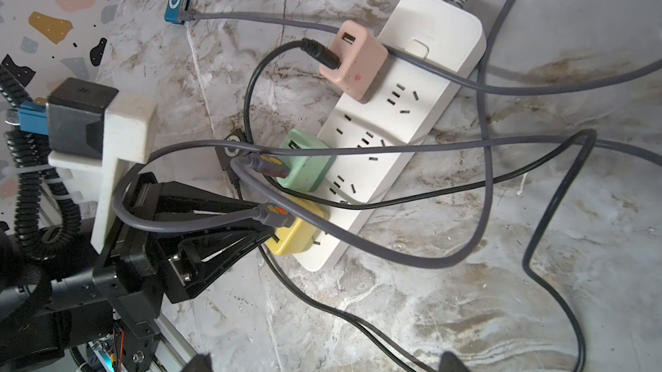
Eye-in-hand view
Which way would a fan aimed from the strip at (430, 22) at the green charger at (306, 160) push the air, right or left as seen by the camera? Left
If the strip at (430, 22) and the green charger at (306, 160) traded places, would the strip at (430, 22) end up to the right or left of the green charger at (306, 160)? Left
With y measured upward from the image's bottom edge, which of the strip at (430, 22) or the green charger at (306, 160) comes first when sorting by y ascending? The green charger
